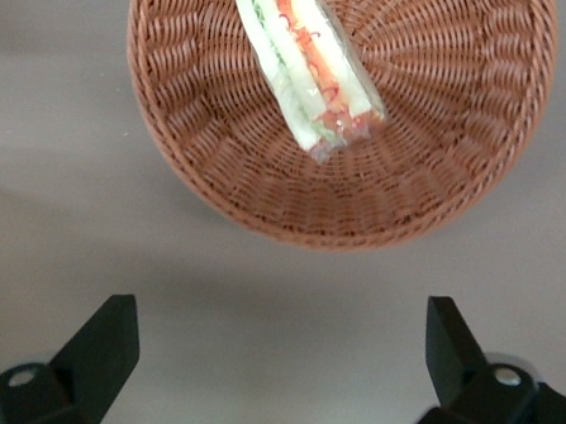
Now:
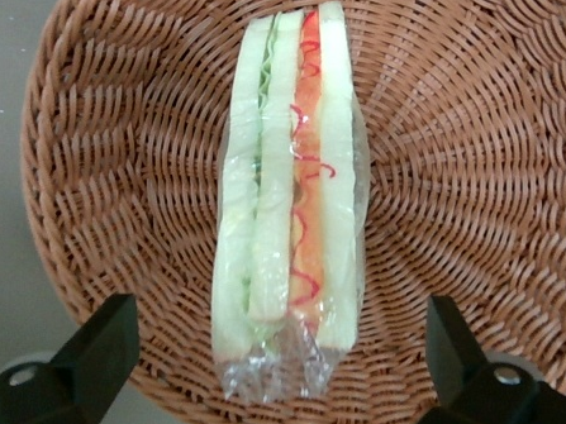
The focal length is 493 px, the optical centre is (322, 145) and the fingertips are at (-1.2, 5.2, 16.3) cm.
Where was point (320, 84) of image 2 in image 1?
out of view
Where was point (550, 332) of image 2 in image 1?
[497, 128]
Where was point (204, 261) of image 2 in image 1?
[291, 154]
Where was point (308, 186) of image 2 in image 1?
[308, 47]
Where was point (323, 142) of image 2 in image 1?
[305, 22]
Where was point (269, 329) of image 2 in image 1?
[323, 121]
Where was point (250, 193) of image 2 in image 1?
[280, 68]
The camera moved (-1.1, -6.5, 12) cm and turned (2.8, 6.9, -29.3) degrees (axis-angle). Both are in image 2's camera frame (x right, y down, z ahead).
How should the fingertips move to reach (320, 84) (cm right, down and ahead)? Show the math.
Match in image 1: out of view, so can't triangulate
Depth: about 19.6 cm
Right of the camera = (x - centre x) * depth / focal length = (320 - 322) * 19.6 / 493 = -0.1 cm
Down from the camera = (y - centre y) * depth / focal length = (84 - 145) * 19.6 / 493 = -2.4 cm
From the fingertips = (right, down, depth) - fingertips = (-0.1, -2.4, 19.6) - (-1.2, 5.2, 16.3) = (1.1, -7.6, 3.3) cm
If I closed now, would that point be between the fingertips? no
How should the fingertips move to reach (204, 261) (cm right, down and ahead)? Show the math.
Match in image 1: (291, 154)
Lens distortion: small
With the camera's turn undone = (291, 154) rotated by (-2.8, -6.9, 29.3) degrees = (227, 146)
Disparity in y = 146 - 261 = -115 px
Pixels from centre = 146 - 145 = 1 px
Depth = (focal length * move down - pixels from centre * move ahead) / disparity = (493 * (-6.5) - 1 * 12) / (-115) = (-3204.5 - 12) / (-115) = -3216.5 / (-115) = 28.0 cm
Right of the camera = (x - centre x) * depth / focal length = (204 - 322) * 28.0 / 493 = -6.7 cm
Down from the camera = (y - centre y) * depth / focal length = (261 - 145) * 28.0 / 493 = 6.6 cm
From the fingertips = (right, down, depth) - fingertips = (-6.7, 6.6, 28.0) - (-1.2, 5.2, 16.3) = (-5.5, 1.4, 11.7) cm
If I closed now, would that point be between the fingertips? no
